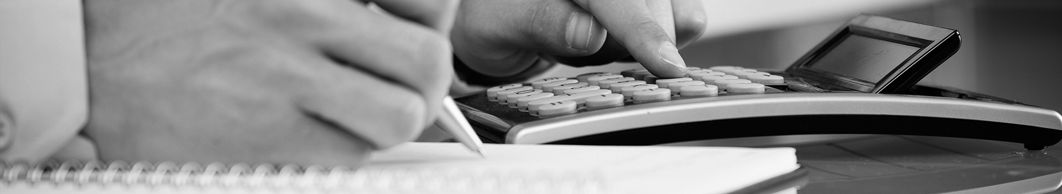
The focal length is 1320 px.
what is distance between the calculator display screen near column 863, row 57 and the calculator keypad near column 626, row 90
In mm, please. A rough figure will do. Don't use digits. -> One hundred one millimetres.
distance from camera to the calculator display screen near column 863, row 57 in mm? A rough figure will do. Don't use digits. -> Four hundred eighty-two millimetres.
Can you tell how far the calculator keypad near column 626, row 90 is from the camera in mm? A rough figure will do. Don't use digits. -> Four hundred thirty-six millimetres.
